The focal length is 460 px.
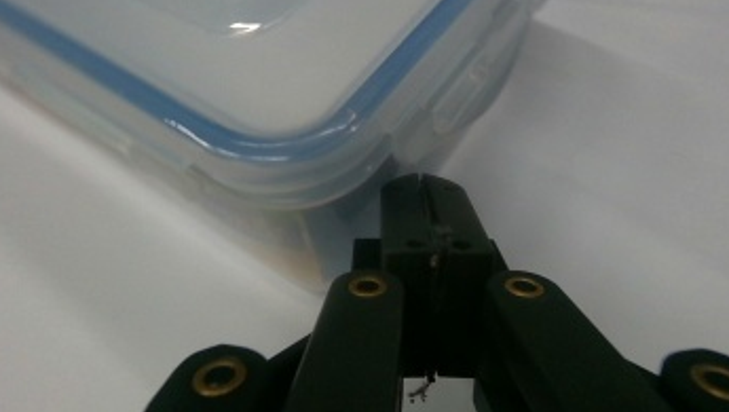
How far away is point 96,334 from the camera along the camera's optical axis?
12.4 centimetres

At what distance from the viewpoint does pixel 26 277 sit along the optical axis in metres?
0.133

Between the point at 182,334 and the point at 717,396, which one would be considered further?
the point at 182,334

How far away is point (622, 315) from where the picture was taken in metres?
0.120

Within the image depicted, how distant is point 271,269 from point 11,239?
0.283 ft

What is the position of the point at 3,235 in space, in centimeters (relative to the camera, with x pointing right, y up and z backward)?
(-11.0, -0.9, -14.1)

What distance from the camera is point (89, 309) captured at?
0.128 m

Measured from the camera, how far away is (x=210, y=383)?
0.195ft

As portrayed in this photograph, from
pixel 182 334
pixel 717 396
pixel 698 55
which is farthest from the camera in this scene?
pixel 698 55

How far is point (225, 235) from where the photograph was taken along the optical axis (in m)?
0.134

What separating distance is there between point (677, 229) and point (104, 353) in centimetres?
16.3

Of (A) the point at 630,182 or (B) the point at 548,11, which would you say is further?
(B) the point at 548,11

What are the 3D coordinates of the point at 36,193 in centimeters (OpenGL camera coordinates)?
(-10.5, 0.4, -14.9)

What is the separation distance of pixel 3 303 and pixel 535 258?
0.491 feet

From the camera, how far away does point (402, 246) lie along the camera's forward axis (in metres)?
0.078

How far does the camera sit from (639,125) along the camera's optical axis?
15.3 centimetres

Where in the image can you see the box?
(244, 77)

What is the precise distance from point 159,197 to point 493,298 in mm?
112
